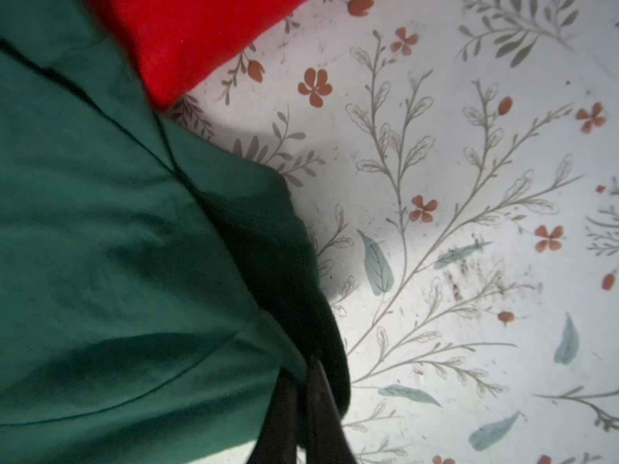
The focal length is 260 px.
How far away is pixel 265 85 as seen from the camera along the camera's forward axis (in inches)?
5.11

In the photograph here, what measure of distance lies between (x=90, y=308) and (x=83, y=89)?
0.08 metres

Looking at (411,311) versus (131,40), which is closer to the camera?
(131,40)

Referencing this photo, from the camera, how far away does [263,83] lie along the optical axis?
0.426ft

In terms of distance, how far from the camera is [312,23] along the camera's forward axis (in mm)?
124

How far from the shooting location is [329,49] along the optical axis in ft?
0.41

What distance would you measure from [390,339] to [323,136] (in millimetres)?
109

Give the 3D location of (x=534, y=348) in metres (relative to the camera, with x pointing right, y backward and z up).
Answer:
(0.118, -0.140, -0.057)

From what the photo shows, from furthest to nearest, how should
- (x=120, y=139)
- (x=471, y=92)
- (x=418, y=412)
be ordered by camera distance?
1. (x=418, y=412)
2. (x=471, y=92)
3. (x=120, y=139)

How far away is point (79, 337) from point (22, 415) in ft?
0.12

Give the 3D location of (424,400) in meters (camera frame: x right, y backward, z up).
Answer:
(0.064, -0.149, -0.088)

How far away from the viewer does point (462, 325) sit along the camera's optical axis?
14.1cm

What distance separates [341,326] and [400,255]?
49 mm

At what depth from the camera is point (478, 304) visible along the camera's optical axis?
0.456 ft

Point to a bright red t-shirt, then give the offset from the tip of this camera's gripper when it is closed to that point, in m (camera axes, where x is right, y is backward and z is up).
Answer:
(186, 36), offset (-0.047, -0.008, 0.123)

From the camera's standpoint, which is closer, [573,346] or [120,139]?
[120,139]

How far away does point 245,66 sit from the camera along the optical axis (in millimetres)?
129

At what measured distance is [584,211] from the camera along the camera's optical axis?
0.13 metres
